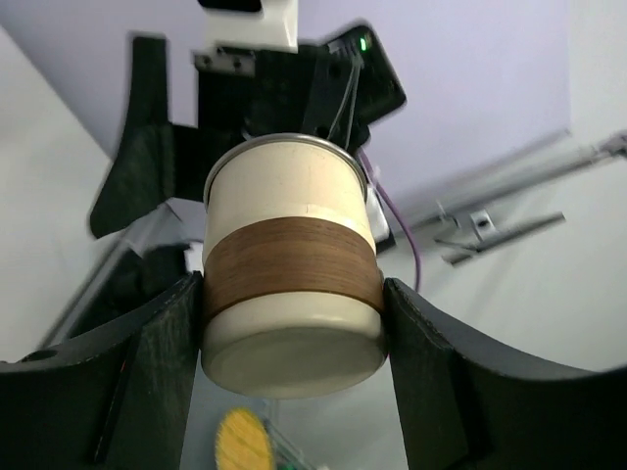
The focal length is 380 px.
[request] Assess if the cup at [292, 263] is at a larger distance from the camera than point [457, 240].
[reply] nope
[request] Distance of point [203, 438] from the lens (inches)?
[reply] 26.5in
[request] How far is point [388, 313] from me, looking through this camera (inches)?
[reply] 5.1in
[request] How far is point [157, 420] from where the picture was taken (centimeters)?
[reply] 10.1cm
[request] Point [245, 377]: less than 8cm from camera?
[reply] nope
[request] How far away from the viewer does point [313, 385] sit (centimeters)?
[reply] 13.8cm
